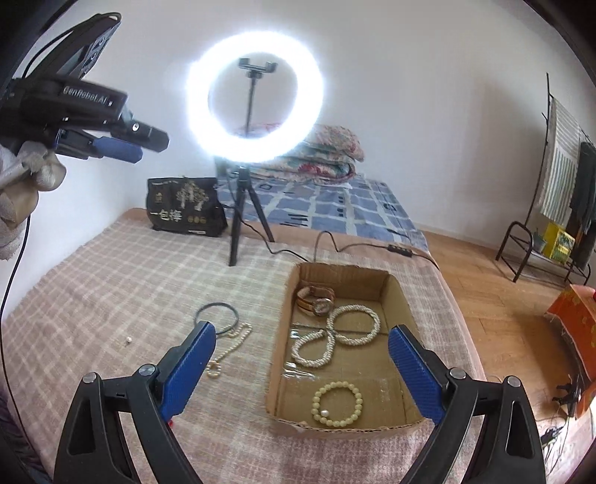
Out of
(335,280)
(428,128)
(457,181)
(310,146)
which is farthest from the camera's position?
(457,181)

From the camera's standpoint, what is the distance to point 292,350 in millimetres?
288

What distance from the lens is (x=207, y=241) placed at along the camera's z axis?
1.733 feet

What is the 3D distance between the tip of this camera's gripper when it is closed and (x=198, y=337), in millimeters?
60

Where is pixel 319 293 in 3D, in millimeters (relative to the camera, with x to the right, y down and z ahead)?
(34, 58, 383)

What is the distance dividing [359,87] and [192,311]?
63.98 inches

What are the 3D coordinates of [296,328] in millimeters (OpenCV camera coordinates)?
(-5, 102, 326)

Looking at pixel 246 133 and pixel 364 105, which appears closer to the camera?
pixel 246 133

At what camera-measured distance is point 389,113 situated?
1254 mm

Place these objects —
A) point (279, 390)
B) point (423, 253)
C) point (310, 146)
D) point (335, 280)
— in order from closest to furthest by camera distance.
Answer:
point (279, 390), point (335, 280), point (423, 253), point (310, 146)

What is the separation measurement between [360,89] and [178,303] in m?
1.619

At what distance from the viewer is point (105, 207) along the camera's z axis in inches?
20.53

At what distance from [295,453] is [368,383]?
12.7 cm

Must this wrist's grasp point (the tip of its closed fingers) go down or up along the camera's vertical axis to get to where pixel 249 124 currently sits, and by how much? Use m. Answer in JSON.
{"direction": "up", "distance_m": 0.292}

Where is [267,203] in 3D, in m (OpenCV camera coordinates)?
(-0.119, -0.203, 0.827)

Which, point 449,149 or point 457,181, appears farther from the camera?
point 457,181

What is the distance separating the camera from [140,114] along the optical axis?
0.531 m

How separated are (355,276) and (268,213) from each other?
0.459 metres

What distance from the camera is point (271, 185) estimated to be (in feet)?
3.462

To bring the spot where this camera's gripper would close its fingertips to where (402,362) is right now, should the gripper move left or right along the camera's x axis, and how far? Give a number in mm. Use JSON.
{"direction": "right", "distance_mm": 47}

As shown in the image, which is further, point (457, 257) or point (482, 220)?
point (482, 220)

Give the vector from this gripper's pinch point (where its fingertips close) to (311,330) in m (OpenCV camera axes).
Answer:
(0.017, 0.069, 0.196)

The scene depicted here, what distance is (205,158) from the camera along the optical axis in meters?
1.047

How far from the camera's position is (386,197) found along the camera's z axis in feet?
3.701

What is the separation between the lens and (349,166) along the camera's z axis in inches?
42.75

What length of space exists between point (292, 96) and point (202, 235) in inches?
51.30

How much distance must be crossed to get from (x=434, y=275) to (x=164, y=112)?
1.053m
